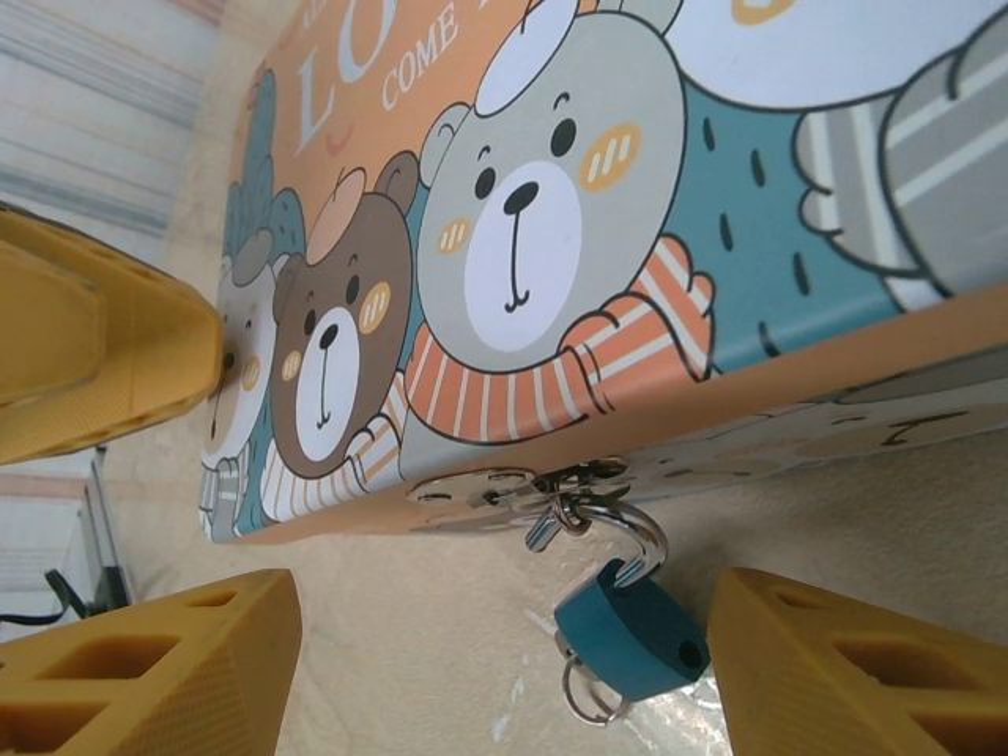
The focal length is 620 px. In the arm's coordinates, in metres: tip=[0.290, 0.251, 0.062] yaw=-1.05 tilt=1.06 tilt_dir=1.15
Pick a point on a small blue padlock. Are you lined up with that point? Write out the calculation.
Small blue padlock: pixel (624, 633)
Going straight down, the gripper lands at: (615, 594)
Error right in the picture ≈ 0.002 m
Error up in the picture ≈ -0.007 m
Picture right, in the arm's axes = (cos(yaw), sin(yaw)) = (cos(-1.05), sin(-1.05)) = (0.498, -0.867)
Picture up, in the arm's axes = (-sin(yaw), cos(yaw)) = (0.867, 0.498)
Move = error right * picture right + error up * picture up = 0.002 * (0.498, -0.867) + (-0.007) * (0.867, 0.498) = (-0.005, -0.005) m
New position = tip + move = (0.290, 0.251) + (-0.005, -0.005) = (0.285, 0.246) m
Length of the move = sqrt((-0.005)^2 + (-0.005)^2) = 0.007 m
Lined up (within 0.02 m)? 0.007 < 0.02, so yes
